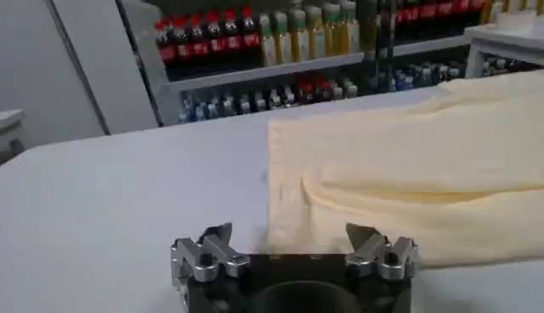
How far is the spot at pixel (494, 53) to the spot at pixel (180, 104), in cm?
approximately 129.2 centimetres
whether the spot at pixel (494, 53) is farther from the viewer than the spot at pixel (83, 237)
yes
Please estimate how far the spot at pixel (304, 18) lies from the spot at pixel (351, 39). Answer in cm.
approximately 22.1 centimetres
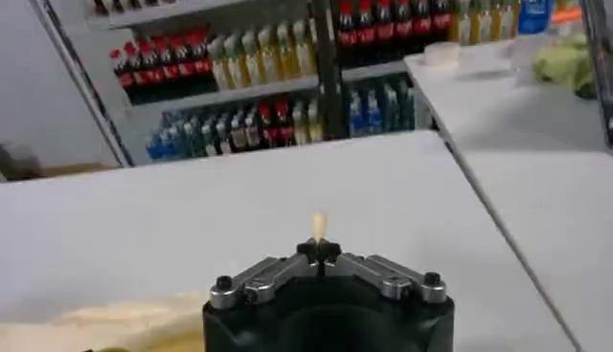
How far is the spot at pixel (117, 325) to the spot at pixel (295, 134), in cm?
approximately 117.2 centimetres
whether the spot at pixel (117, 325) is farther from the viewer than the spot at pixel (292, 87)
no
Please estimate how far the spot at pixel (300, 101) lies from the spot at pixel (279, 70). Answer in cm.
approximately 21.4 centimetres
